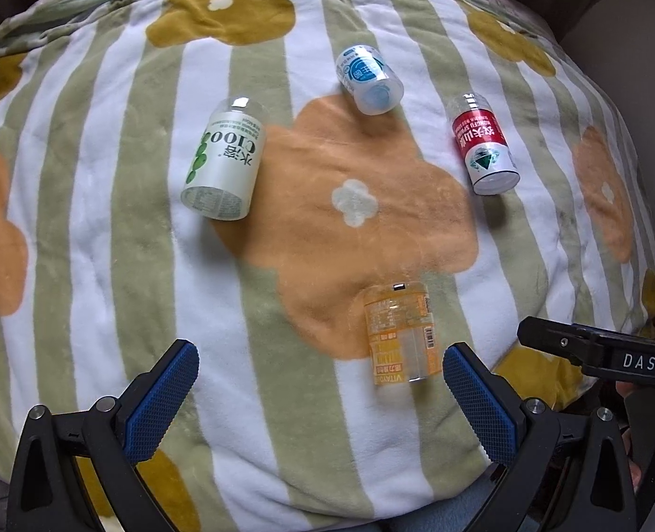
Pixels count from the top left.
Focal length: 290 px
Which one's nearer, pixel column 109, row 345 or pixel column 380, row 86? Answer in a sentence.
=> The nearer to the camera, of pixel column 109, row 345 and pixel column 380, row 86, is pixel column 109, row 345.
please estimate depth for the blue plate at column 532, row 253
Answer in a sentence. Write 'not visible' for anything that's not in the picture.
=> not visible
